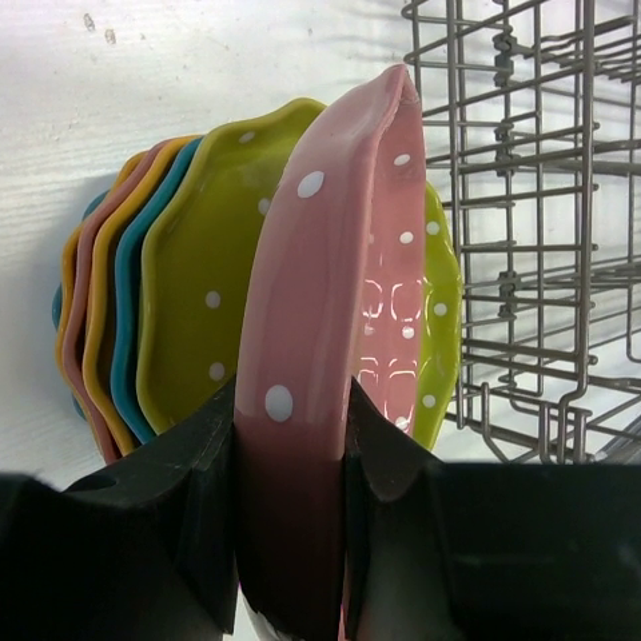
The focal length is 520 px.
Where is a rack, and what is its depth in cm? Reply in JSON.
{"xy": [568, 134], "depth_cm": 46.0}
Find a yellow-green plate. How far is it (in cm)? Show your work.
Location: (199, 243)
Edges: (150, 423), (251, 119)
Size in pixels = √((251 - 150)² + (423 - 119)²) = 320 px
Actual size ≈ 12.1 cm
Distance = focal length × actual size / size in pixels = 520 × 12.1 / 320 = 19.7 cm
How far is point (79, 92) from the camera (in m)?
0.262
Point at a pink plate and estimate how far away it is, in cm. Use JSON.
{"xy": [333, 303], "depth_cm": 9.3}
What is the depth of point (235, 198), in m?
0.207
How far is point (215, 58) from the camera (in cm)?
30.1
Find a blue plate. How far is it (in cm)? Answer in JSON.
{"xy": [128, 253], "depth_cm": 18.4}
